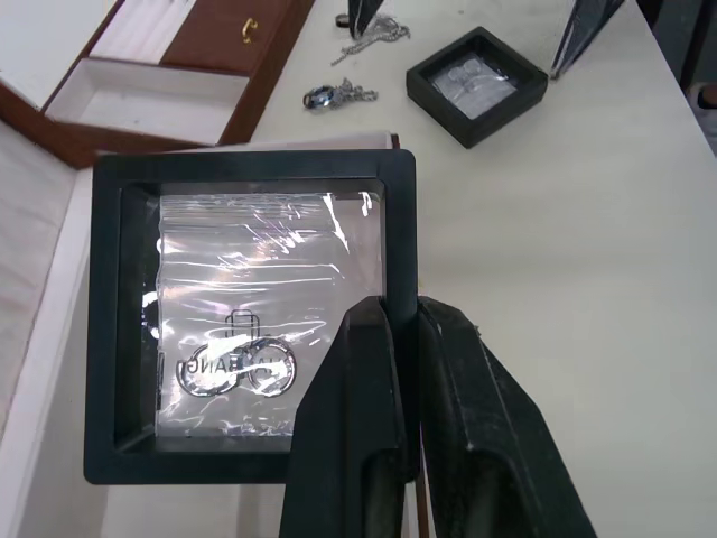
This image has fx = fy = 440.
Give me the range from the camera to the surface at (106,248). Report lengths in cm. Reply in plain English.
The estimated depth of the surface at (106,248) from the camera is 10.1 centimetres.
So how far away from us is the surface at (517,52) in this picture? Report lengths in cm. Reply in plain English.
From the viewpoint of this photo, the surface at (517,52) is 30.0 centimetres away.
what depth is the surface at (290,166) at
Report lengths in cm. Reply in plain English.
From the lens, the surface at (290,166) is about 10.1 centimetres away.
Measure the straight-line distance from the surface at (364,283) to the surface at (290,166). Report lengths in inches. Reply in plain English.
The real-world distance between the surface at (364,283) and the surface at (290,166) is approximately 1.3 inches.
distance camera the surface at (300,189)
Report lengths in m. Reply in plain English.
The depth of the surface at (300,189) is 0.107 metres.
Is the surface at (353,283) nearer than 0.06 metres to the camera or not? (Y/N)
N.
